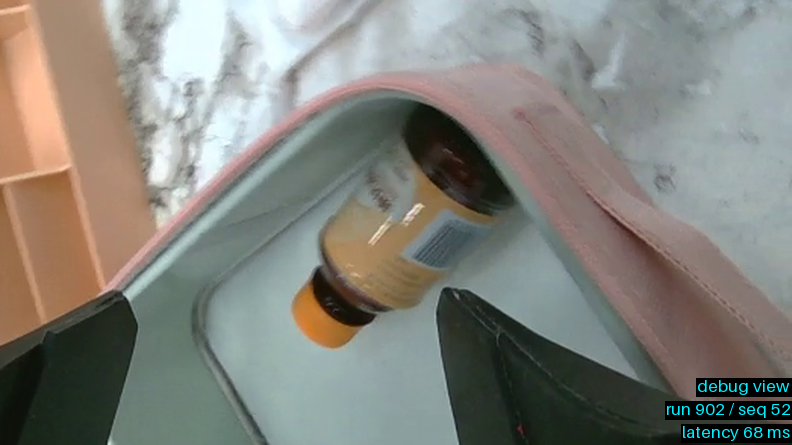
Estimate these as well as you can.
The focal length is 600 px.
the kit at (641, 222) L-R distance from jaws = 84 mm to the right
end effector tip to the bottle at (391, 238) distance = 54 mm
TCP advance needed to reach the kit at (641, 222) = 8 mm
